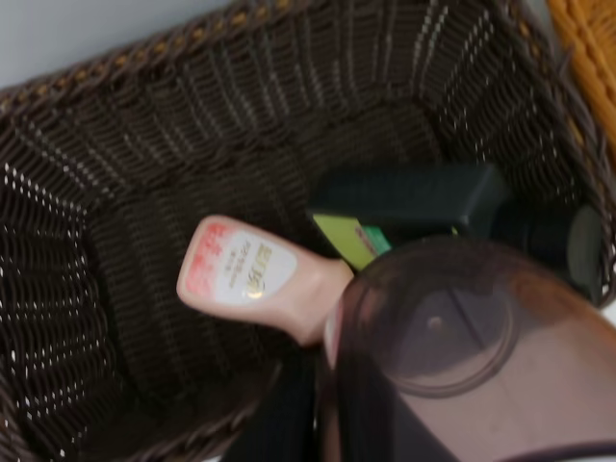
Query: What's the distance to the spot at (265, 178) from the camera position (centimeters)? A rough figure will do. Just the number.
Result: 35
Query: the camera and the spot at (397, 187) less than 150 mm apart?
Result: no
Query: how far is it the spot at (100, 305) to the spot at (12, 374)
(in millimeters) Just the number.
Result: 80
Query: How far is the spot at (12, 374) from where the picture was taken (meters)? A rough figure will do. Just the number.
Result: 0.26
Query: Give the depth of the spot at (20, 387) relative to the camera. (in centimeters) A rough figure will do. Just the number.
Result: 26
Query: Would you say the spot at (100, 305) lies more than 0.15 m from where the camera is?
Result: yes
